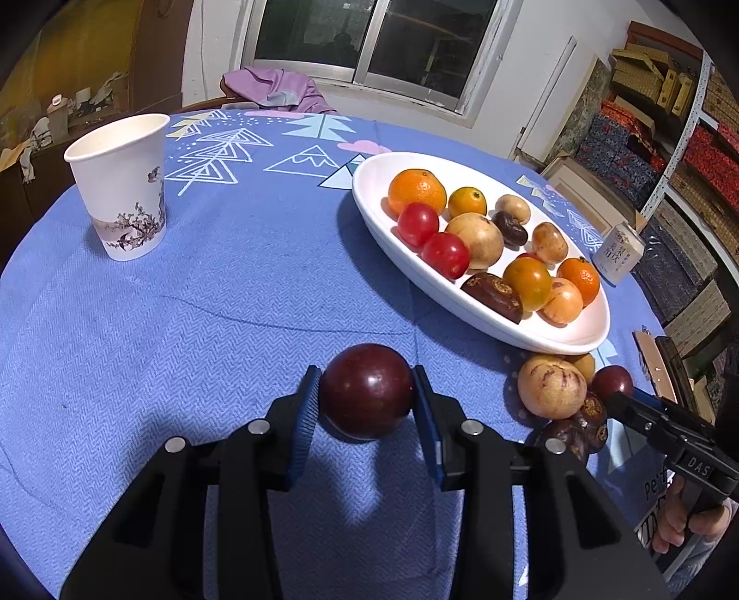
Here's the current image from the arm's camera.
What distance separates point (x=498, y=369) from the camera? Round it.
6 inches.
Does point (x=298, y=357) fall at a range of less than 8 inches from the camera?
yes
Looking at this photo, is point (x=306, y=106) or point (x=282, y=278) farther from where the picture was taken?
Probably point (x=306, y=106).
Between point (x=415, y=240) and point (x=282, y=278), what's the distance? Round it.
That's roughly 4 inches.
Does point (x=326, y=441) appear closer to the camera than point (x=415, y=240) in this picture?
yes
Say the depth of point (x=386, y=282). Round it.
Its depth is about 7 inches.
